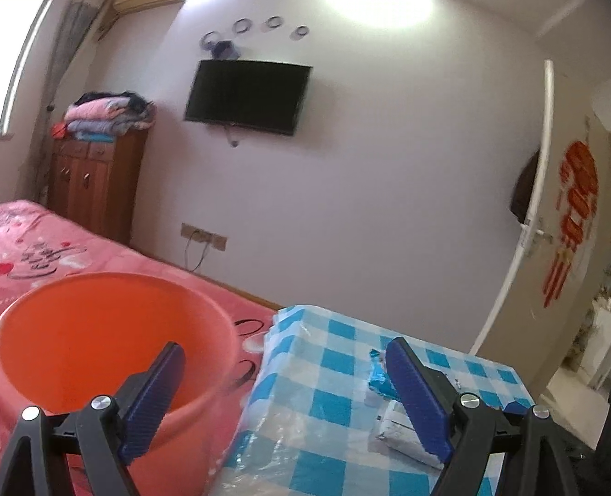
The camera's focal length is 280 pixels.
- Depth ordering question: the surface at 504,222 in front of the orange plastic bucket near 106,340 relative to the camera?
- No
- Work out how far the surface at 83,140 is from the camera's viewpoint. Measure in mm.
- About 1442 mm
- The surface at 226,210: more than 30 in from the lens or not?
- Yes
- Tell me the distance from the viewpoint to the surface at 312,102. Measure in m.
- About 1.438 m
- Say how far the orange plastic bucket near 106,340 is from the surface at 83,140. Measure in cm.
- About 201.2 cm
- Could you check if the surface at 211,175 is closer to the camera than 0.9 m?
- No
